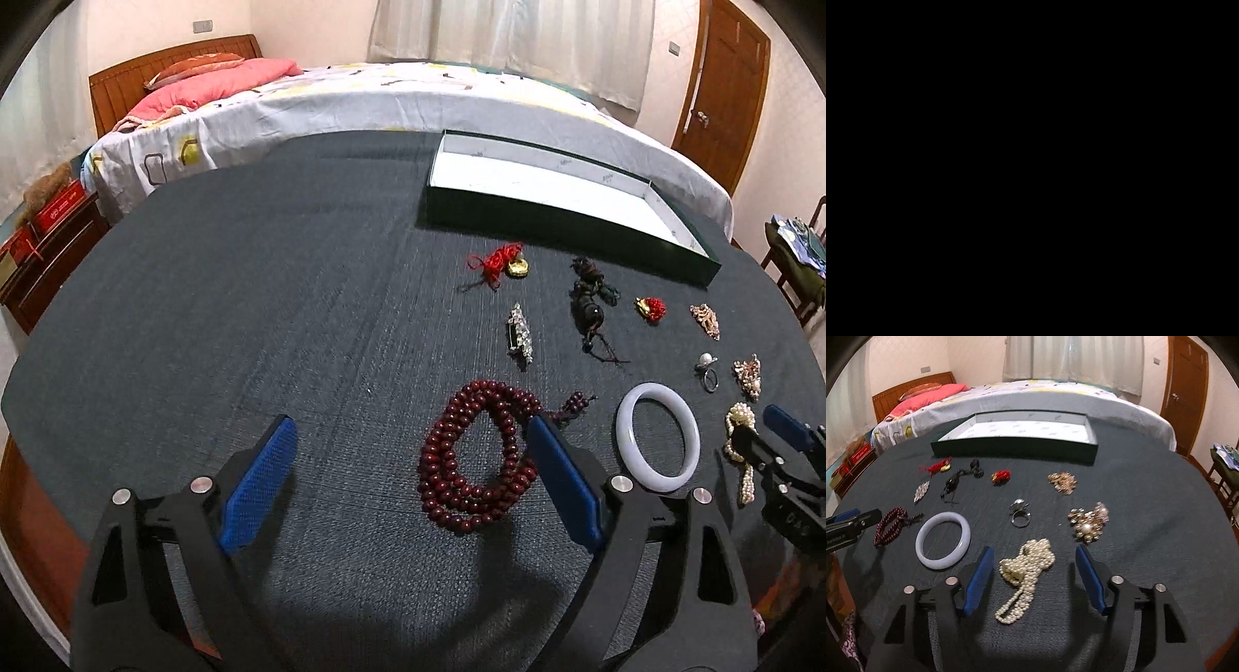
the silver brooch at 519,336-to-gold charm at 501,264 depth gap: 4.1 cm.
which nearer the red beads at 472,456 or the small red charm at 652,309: The red beads.
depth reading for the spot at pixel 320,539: 11.1 cm.
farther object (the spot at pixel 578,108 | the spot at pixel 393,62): The spot at pixel 393,62.
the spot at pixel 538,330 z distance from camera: 19.0 cm.
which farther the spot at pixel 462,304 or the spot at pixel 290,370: The spot at pixel 462,304.
